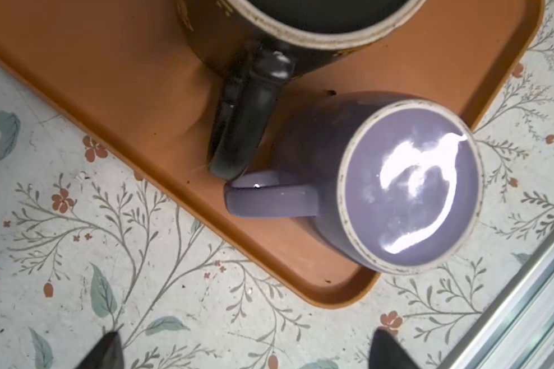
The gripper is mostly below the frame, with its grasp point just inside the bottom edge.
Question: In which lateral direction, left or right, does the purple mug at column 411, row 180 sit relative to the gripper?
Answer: Right.

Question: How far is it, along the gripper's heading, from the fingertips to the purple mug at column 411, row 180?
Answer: 8.0 cm.

